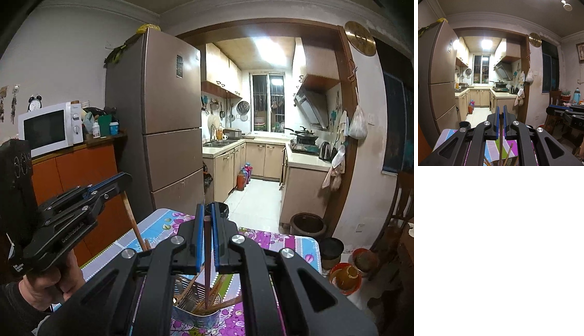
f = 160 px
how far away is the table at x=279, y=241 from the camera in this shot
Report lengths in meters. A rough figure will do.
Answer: 0.5 m
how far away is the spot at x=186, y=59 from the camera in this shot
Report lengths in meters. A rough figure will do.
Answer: 0.9 m
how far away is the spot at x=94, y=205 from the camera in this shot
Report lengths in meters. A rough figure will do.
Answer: 0.1 m
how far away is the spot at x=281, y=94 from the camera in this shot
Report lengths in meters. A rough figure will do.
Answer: 2.9 m
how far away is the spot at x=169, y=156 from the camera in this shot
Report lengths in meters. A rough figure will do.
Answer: 1.0 m
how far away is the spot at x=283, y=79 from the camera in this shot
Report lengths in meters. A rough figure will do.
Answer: 2.7 m
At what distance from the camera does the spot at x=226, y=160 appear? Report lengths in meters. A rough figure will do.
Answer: 2.1 m
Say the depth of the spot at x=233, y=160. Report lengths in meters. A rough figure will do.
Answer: 2.3 m
